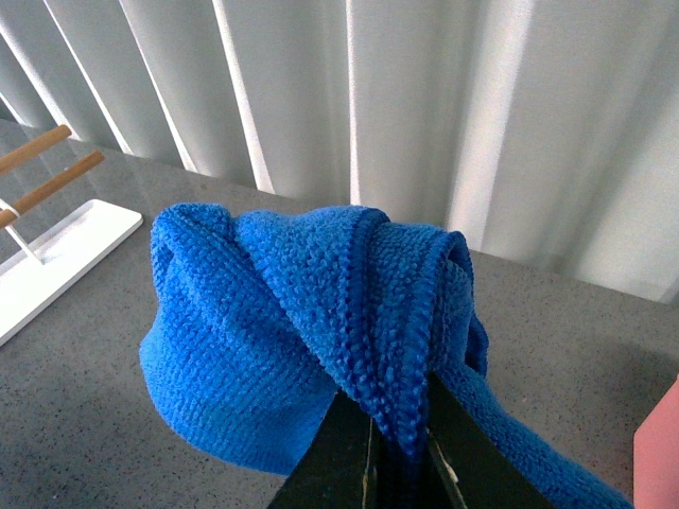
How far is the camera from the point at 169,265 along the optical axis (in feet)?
0.340

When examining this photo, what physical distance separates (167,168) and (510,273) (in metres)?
0.577

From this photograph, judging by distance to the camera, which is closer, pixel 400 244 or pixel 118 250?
pixel 400 244

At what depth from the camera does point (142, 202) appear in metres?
0.657

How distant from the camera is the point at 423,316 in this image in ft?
0.263

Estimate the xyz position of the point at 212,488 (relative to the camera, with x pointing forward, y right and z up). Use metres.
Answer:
(0.351, -0.106, -0.192)

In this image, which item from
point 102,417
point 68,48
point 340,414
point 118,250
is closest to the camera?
point 340,414

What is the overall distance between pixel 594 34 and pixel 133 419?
0.529 m

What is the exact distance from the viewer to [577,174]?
44.6cm

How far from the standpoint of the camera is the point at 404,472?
0.070 meters

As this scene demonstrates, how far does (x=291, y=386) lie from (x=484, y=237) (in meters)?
0.465

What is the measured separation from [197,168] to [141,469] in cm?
47.0

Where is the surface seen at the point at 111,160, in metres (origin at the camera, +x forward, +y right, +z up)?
(0.757, -0.411, 0.179)

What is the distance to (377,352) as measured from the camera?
7.6cm

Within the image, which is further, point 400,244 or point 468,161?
point 468,161

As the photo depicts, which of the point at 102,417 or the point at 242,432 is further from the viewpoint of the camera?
the point at 102,417

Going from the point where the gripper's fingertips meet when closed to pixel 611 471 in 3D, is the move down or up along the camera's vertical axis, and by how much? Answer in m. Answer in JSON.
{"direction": "down", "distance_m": 0.151}

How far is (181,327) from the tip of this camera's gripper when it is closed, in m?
0.046

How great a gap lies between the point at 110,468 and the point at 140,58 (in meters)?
0.525

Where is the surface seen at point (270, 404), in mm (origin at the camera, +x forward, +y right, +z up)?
(97, -16, -33)

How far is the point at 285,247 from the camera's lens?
92 millimetres

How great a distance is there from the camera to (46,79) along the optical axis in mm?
706

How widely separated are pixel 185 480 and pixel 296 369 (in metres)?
0.334

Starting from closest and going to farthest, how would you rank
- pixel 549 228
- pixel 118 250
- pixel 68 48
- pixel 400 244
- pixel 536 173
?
pixel 400 244 → pixel 536 173 → pixel 549 228 → pixel 118 250 → pixel 68 48

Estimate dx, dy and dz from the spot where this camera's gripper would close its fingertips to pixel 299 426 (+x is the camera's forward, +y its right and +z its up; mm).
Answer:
(2, -18, -18)

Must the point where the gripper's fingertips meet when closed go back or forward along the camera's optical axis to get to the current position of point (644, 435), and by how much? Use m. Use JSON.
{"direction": "forward", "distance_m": 0.238}

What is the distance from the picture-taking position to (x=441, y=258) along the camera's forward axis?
0.095 metres
